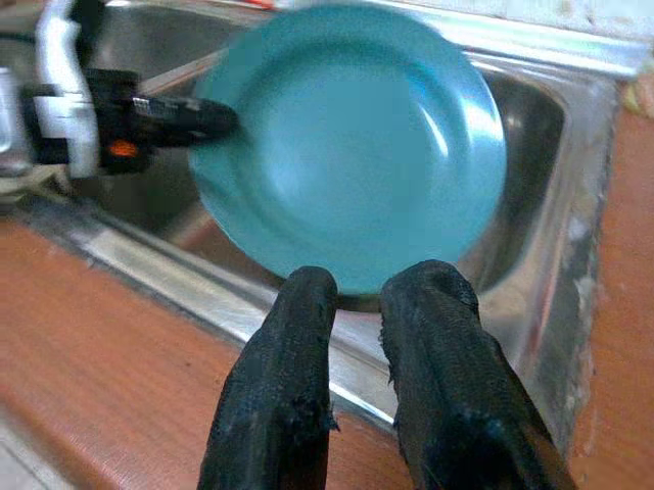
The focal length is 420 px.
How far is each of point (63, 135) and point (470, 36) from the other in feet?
1.411

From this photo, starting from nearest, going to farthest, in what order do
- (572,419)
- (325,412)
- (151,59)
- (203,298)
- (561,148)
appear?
(325,412)
(572,419)
(203,298)
(561,148)
(151,59)

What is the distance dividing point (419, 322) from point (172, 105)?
0.244 m

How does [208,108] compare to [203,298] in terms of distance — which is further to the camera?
[208,108]

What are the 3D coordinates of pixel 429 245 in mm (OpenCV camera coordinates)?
(73, 3, 280)

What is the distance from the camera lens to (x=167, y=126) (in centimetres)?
26.3

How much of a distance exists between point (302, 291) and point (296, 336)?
0.018 m

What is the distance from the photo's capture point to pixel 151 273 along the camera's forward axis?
198 millimetres

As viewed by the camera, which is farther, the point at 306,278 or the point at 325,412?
the point at 306,278

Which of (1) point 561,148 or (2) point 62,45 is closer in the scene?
(2) point 62,45

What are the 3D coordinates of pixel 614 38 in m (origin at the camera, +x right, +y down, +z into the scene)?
(0.302, -0.210, 0.421)

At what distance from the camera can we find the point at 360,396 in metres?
0.153

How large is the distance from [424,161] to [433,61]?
0.076 meters

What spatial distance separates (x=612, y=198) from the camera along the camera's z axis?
26.4 cm

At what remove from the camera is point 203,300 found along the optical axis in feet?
0.611

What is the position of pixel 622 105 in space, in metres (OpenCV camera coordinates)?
(0.272, -0.123, 0.368)

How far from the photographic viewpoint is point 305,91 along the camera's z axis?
0.315 m

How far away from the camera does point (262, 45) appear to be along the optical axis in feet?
0.990

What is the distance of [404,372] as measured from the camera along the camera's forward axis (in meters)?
0.076

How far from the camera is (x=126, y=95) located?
256mm

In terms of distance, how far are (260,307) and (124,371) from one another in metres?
0.059

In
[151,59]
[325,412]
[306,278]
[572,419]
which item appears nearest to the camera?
[325,412]

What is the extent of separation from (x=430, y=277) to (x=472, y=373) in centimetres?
3.1
